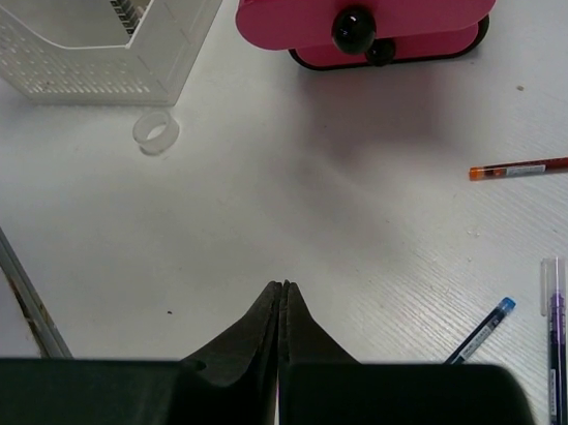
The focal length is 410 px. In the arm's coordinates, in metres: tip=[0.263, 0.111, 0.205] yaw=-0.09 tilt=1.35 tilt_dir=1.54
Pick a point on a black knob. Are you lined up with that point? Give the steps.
Black knob: pixel (354, 28)
Spot straight below the gripper: (355, 373)
Gap right in the image ≈ 0.029 m
Gap up in the image ≈ 0.198 m
Image right, in the arm's axes = (cos(yaw), sin(yaw)) = (cos(-0.09), sin(-0.09)) = (0.996, -0.090)
Image up, in the arm's axes = (-sin(yaw), cos(yaw)) = (0.090, 0.996)
Move = gap right × image right + gap up × image up = 0.029 × (0.996, -0.090) + 0.198 × (0.090, 0.996) = (0.047, 0.195) m
Goal = tip + move = (0.263, 0.111) + (0.047, 0.195) = (0.310, 0.306) m
Distance to move = √(0.047² + 0.195²) = 0.201 m
Lined up (within 0.02 m)? 0.201 ≥ 0.02, so no
